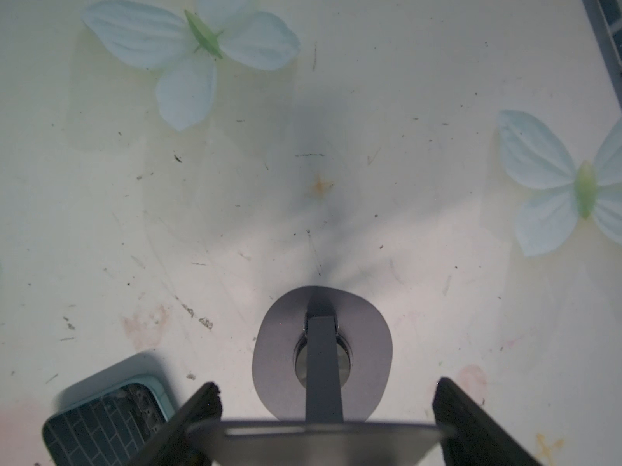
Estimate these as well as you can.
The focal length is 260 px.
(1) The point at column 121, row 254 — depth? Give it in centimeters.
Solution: It's about 16.0 centimeters away.
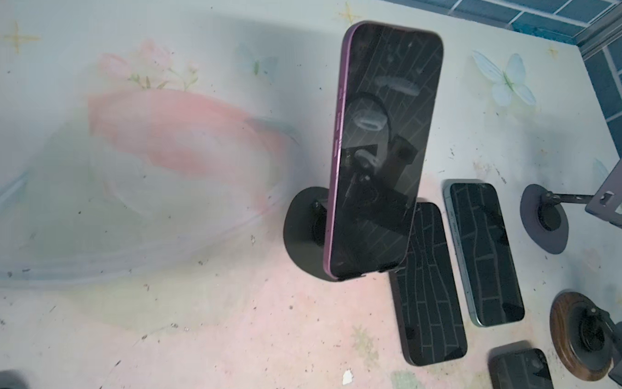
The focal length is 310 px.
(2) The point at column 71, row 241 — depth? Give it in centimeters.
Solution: It's about 20.6 centimeters away.
